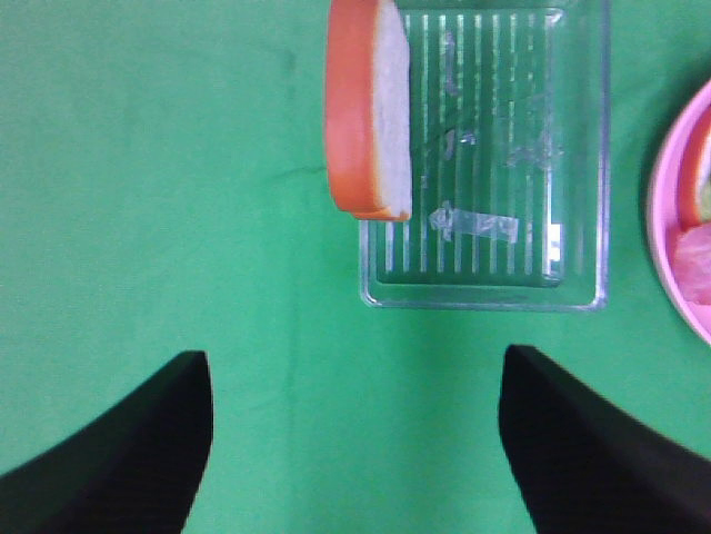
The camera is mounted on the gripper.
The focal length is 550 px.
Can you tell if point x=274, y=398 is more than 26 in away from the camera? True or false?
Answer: false
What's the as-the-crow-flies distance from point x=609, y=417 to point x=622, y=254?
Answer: 11.4 in
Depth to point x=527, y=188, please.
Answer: 13.5 in
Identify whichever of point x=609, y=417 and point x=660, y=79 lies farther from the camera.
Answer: point x=660, y=79
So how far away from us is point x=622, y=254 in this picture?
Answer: 13.6 in
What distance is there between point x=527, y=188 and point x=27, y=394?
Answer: 13.8 in
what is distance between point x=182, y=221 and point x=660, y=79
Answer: 12.2 in
